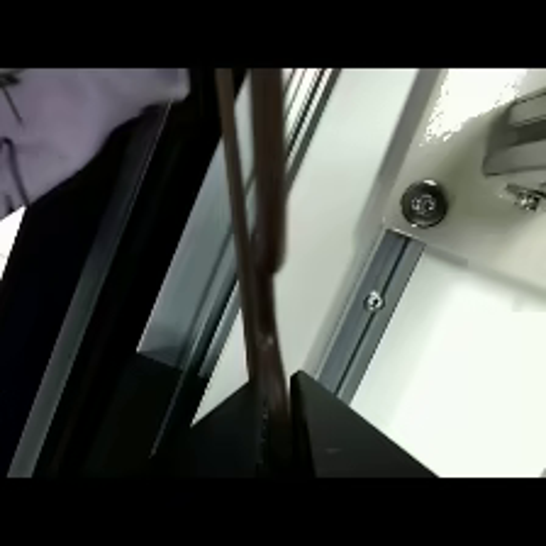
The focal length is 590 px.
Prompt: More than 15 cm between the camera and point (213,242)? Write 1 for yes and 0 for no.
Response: 1

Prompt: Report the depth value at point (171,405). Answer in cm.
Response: 29 cm

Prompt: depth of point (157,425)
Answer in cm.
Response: 29 cm

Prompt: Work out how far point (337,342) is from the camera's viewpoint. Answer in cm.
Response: 27 cm

